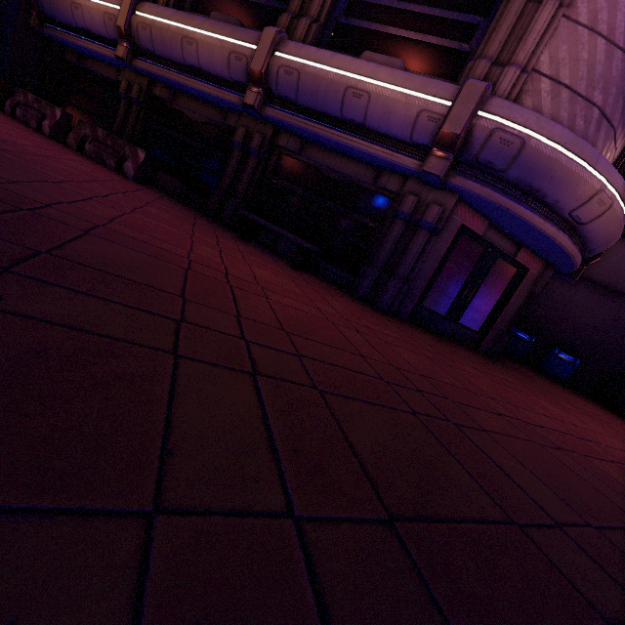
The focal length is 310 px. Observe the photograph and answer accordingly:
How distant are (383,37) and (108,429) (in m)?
9.87

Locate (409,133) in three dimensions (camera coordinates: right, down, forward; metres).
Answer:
(1.99, -3.67, 6.40)

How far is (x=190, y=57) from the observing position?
8320mm

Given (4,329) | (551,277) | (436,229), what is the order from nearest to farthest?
(4,329)
(436,229)
(551,277)

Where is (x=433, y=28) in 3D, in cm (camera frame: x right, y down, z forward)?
(275, -648, 713)

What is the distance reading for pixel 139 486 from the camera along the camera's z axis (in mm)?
902

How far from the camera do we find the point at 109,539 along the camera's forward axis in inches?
29.6

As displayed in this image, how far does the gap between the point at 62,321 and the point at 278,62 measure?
8154 mm

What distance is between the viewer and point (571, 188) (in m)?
5.89

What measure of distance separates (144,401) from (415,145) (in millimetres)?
7154

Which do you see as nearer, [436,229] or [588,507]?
[588,507]

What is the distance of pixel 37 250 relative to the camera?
78.9 inches

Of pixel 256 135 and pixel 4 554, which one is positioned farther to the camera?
pixel 256 135

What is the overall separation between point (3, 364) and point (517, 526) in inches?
93.3

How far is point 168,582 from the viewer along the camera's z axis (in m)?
0.73

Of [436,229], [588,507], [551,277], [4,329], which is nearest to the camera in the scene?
[4,329]

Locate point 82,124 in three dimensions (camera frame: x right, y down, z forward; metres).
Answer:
(-6.65, -5.44, 9.04)

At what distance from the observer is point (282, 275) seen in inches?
216

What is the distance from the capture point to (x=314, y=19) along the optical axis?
7711mm

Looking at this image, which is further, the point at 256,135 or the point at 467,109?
the point at 256,135

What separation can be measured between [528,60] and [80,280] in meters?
8.62

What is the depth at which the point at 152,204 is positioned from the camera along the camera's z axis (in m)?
6.23

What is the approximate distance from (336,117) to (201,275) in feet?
19.4
